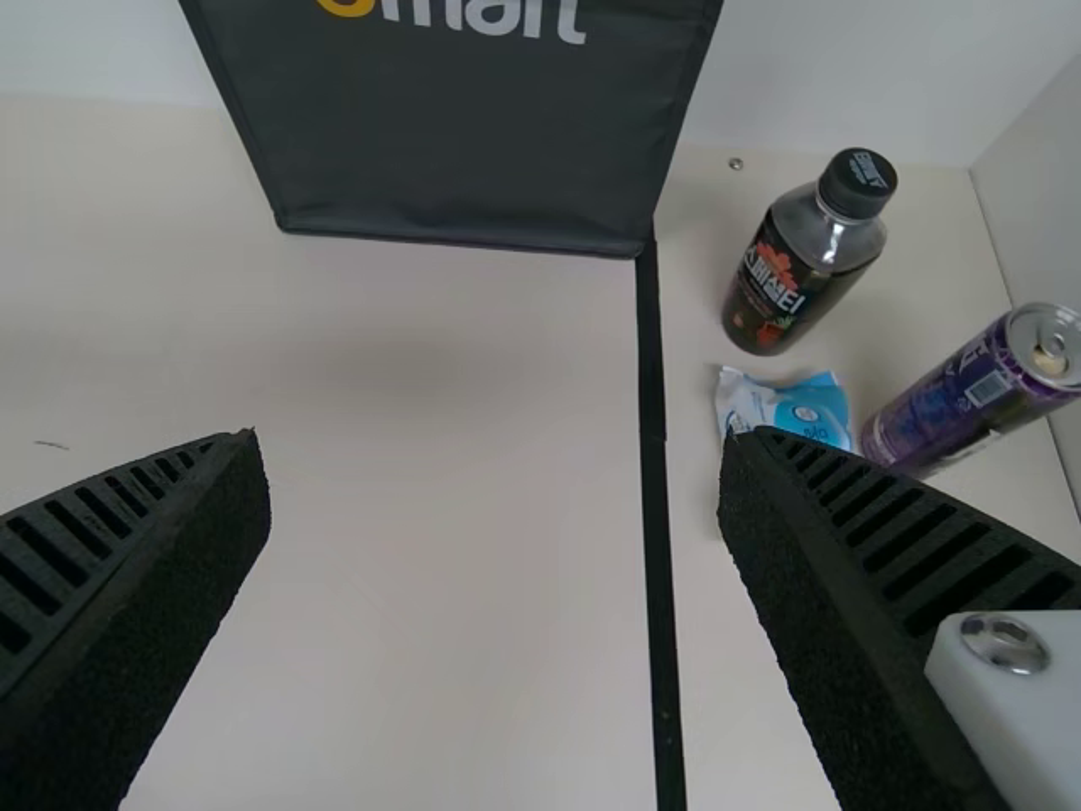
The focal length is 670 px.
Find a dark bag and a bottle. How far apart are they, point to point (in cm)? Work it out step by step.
Dark bag: pixel (463, 122), depth ≈ 42.6 cm
Bottle: pixel (820, 235), depth ≈ 40.1 cm
Difference in the image plane ≈ 23.3 cm
Depth difference = 42.6 - 40.1 = 2.5 cm
Total distance = sqrt(difference in the image plane^2 + depth difference^2) = sqrt(23.3^2 + 2.5^2) = 23.4 cm
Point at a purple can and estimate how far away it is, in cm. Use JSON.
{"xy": [1015, 372], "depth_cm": 35.2}
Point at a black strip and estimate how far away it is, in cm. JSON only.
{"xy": [647, 286], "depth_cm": 53.0}
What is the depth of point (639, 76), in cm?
39.4
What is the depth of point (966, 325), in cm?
53.7
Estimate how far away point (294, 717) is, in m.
0.380
